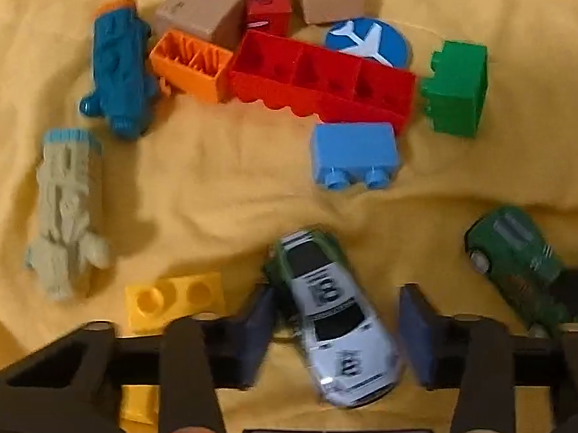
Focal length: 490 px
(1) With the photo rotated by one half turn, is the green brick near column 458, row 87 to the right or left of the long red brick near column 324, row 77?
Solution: left
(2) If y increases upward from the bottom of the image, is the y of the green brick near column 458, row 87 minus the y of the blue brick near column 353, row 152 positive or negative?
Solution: positive
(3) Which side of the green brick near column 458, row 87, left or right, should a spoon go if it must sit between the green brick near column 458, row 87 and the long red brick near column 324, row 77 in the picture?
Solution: left
